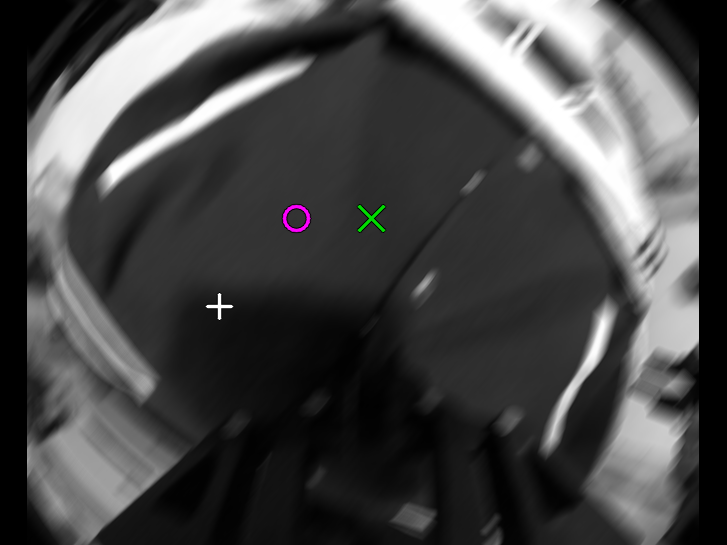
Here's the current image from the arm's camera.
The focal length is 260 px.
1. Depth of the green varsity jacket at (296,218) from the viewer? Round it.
0.12 meters
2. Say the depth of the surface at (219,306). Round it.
0.11 meters
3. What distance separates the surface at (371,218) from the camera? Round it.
0.13 meters
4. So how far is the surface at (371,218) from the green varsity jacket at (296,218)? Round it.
0.04 meters
